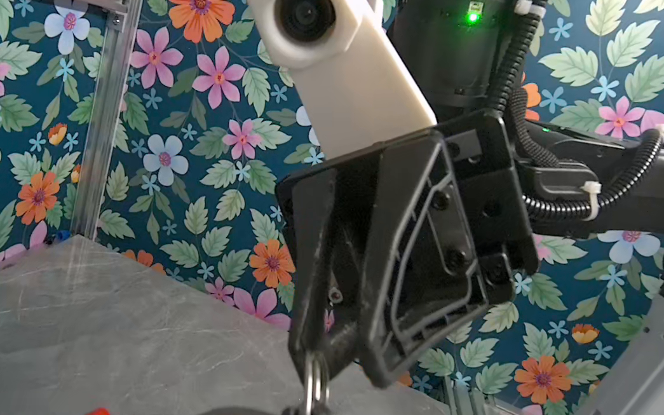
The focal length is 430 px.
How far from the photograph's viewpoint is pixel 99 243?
32.38 inches

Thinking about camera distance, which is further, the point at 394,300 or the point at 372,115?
the point at 372,115

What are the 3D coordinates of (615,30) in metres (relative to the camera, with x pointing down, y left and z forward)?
(-0.236, -0.400, 0.618)

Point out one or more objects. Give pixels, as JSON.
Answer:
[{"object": "small silver ring", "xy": [313, 390]}]

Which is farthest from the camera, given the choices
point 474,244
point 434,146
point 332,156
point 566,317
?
point 566,317

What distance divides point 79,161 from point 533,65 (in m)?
0.770

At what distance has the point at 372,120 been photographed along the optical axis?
0.603 feet

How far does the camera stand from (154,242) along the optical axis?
0.808 metres

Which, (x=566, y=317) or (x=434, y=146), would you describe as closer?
(x=434, y=146)

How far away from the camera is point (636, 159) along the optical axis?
0.867 ft

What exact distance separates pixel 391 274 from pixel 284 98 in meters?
0.622

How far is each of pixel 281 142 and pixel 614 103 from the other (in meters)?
0.511

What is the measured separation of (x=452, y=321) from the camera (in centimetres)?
15.1

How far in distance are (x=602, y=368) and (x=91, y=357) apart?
2.580 ft

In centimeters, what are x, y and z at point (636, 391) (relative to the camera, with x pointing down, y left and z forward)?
(15.2, -26.9, 40.1)

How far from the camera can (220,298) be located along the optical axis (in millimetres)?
815

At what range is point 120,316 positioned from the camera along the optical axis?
0.616m

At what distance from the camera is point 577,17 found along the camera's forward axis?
0.620 meters
